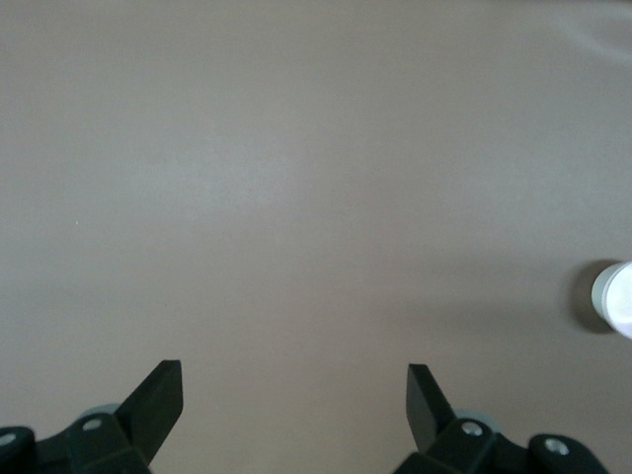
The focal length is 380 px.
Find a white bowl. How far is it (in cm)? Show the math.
Position in the image: (613, 283)
Edges: (611, 266), (611, 326)
Apparent size = 326 - 266 = 60 px
True size ≈ 8.9 cm
Distance = focal length · true size / apparent size = 380 · 8.9 / 60 = 56.4 cm
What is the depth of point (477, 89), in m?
0.594
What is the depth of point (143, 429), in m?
0.120
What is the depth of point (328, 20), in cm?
60.2
